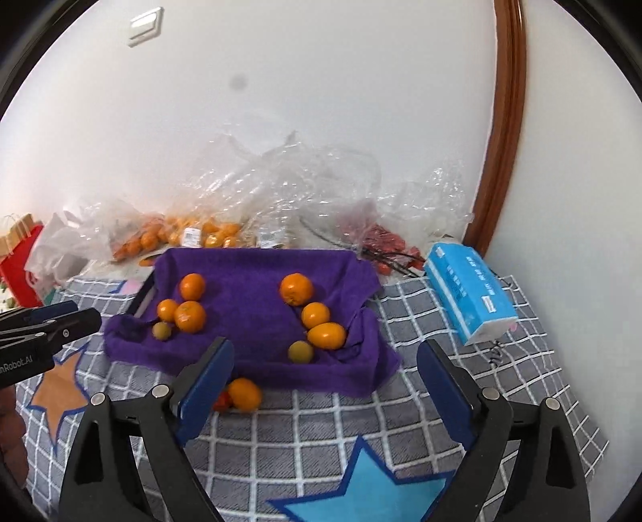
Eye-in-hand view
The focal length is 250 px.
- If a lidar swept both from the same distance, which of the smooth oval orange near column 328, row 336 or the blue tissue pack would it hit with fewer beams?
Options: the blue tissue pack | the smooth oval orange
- the smooth oval orange
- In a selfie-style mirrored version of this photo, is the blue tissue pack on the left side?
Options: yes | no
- yes
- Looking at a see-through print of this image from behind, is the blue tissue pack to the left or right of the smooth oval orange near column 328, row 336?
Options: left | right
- left
